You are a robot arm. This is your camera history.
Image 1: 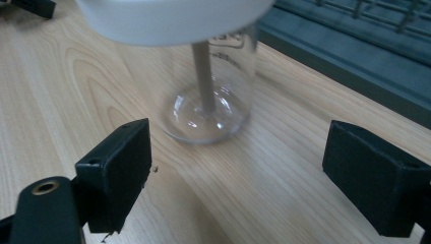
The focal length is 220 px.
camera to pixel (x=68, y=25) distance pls Approximately 27.0 cm.
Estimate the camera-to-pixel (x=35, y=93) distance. I'd say 19.7 cm.
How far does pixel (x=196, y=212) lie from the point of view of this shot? 12.4 cm, roughly.
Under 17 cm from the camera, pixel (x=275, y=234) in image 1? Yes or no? yes
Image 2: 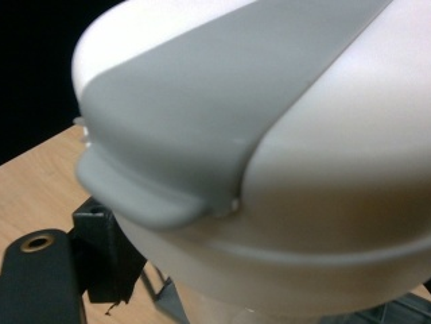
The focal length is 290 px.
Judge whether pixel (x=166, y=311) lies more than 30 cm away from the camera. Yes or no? no
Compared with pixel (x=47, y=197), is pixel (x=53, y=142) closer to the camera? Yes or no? no
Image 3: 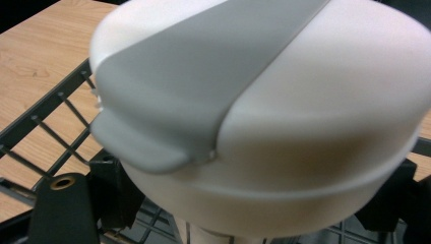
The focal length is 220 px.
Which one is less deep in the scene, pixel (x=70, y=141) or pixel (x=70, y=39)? Looks like pixel (x=70, y=141).
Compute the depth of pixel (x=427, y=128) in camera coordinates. Approximately 22.4 cm.
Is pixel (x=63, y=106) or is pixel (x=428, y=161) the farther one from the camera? Pixel (x=63, y=106) is the farther one.
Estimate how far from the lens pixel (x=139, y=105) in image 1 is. Approximately 17.8 cm.
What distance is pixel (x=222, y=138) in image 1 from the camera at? Approximately 15.2 cm.
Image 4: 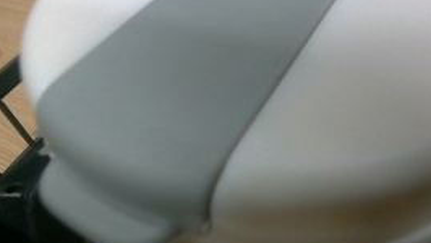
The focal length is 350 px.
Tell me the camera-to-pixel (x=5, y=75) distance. Pixel (x=5, y=75) sits about 14.2 cm away.
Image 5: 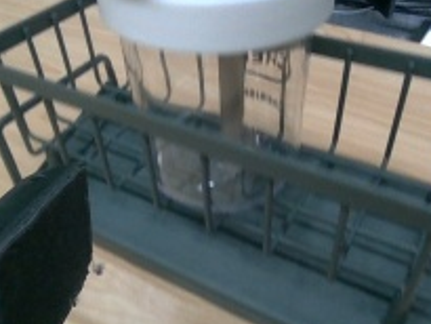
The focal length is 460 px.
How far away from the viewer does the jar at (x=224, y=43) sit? The camera is 13.9 cm from the jar at (x=224, y=43).
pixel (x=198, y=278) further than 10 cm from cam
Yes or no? yes
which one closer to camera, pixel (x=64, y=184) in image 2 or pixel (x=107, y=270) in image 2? Pixel (x=107, y=270) in image 2 is closer.
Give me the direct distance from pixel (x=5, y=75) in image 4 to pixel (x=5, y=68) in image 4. Straight line: 0.3 cm.
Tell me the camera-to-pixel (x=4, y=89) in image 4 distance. Estimated at 14.3 cm.
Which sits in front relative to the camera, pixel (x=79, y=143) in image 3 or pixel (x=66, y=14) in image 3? Going with pixel (x=79, y=143) in image 3.
